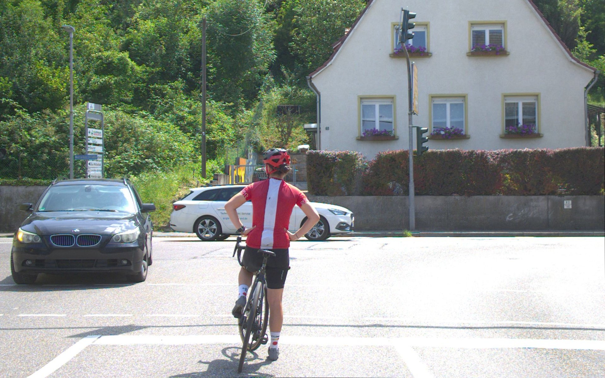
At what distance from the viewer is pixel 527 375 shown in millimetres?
8199

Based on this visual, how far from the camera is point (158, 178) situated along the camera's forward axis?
37.2 m

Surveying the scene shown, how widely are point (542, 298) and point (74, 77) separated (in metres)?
30.1

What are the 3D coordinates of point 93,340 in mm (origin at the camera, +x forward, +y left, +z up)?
(9784, 1877, -1401)

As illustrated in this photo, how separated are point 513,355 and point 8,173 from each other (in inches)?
1193

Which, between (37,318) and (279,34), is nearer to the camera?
(37,318)

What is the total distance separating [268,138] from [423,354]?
4559cm

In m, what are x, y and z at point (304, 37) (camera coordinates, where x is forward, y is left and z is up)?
(69.58, -0.23, 9.44)

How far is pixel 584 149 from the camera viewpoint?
32.8m

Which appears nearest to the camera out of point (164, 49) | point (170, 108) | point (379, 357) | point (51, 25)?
point (379, 357)

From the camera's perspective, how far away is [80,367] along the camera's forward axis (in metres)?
8.46

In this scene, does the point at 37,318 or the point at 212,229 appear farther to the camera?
the point at 212,229

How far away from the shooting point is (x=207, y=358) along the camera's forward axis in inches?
343

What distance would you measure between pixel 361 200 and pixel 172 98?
26388mm

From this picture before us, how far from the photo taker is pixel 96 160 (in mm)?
34655

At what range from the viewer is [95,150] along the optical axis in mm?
37526

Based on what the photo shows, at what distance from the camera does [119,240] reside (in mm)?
14977

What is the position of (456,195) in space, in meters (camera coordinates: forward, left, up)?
(33.45, -4.83, -0.30)

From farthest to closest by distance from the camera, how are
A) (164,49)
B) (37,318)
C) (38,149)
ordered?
(164,49), (38,149), (37,318)

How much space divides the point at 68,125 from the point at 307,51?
3379cm

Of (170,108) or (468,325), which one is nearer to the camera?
(468,325)

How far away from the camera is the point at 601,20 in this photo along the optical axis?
68.2 meters

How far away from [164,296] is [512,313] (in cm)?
422
